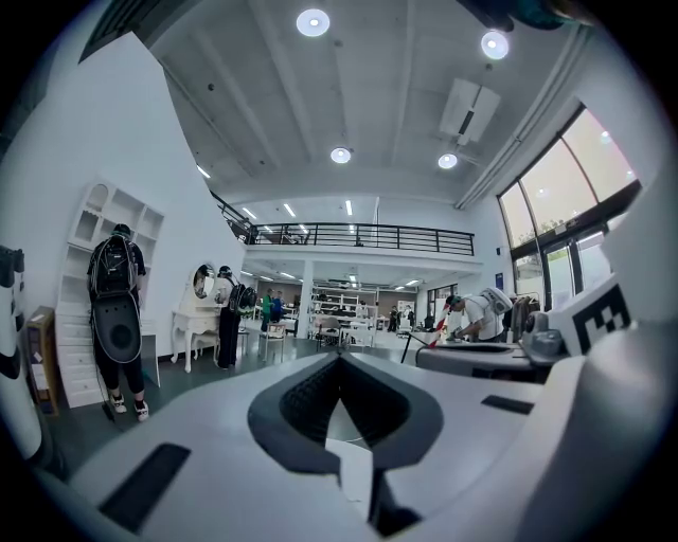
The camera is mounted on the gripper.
If I'm looking through this camera, how far away is pixel 391,134 (metres)?
Answer:
3.87 m from the camera.
Estimate how far from the lens pixel 450,206 is. Give it in metres.
Answer:
Roughly 4.94 m.
Depth estimate for pixel 292,252, please. Give it in metres.
Answer:
Roughly 4.98 m from the viewpoint.
checking depth order, pixel 314,126 or pixel 196,313 nearer the camera?
Answer:
That's pixel 196,313.
How far off is pixel 460,192 from whoever took this picture (metres)?
Answer:
Around 4.67 m.
Can you measure pixel 450,206 to pixel 382,257 (metres)?
Answer:
Approximately 3.49 m.
camera to pixel 382,257 distance pls
Give it in metres.
Answer:
Roughly 4.56 m.
How far from pixel 391,134 is pixel 314,126 (metres)?
Answer:
Around 2.40 m.
